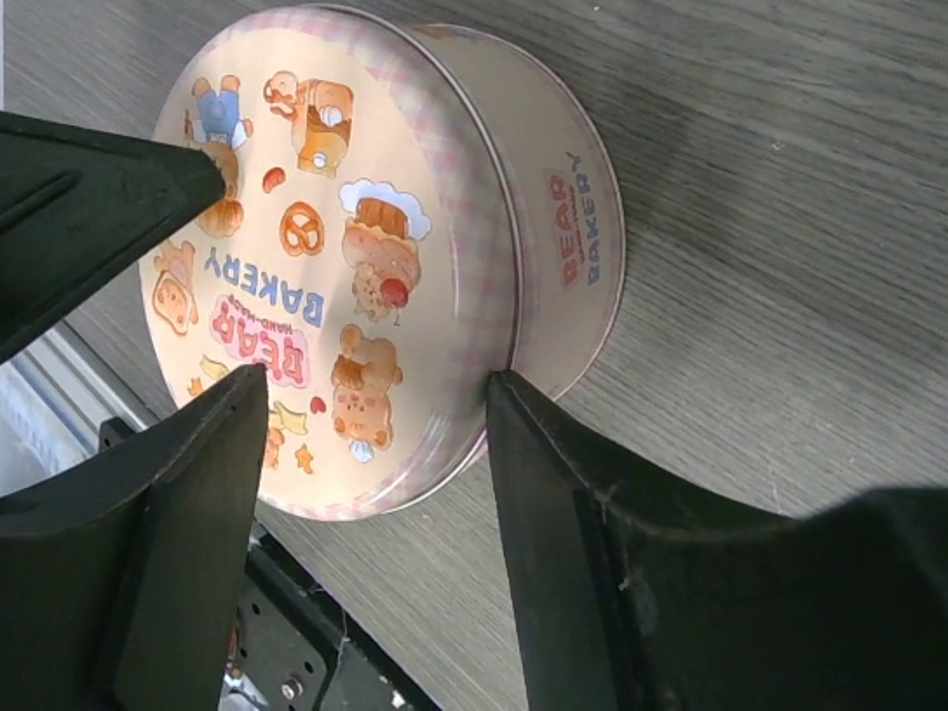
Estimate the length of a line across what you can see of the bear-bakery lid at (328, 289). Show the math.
True size ≈ 12.5 cm
Edges: (328, 9), (328, 518)
Apparent size = 518 - 9 = 509 px
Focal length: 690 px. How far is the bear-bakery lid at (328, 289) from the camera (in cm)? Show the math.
Depth = focal length · true size / apparent size = 690 · 12.5 / 509 = 16.9 cm
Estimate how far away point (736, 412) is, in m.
0.182
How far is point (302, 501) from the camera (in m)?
0.183
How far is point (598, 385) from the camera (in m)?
0.207
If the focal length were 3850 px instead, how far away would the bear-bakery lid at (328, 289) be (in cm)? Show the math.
Depth = focal length · true size / apparent size = 3850 · 12.5 / 509 = 94.5 cm
